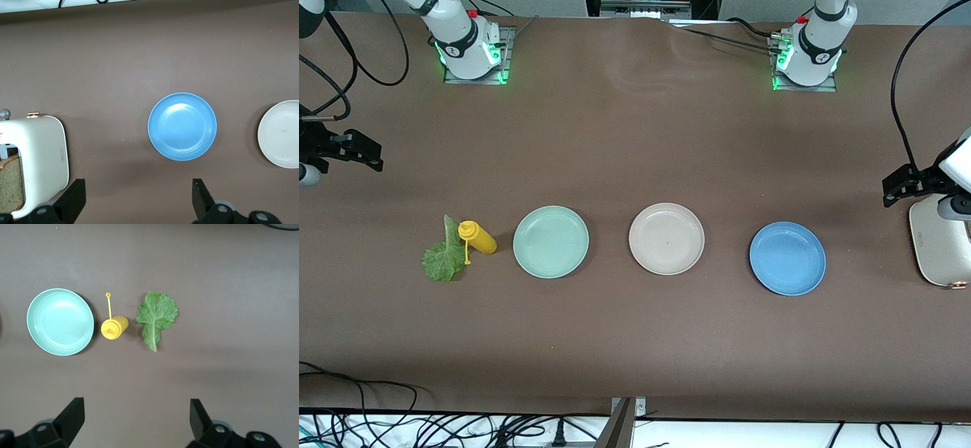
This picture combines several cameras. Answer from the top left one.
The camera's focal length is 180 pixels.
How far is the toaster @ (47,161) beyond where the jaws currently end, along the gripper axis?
Around 10.6 in forward.
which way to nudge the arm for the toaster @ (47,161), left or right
Left, no doubt.
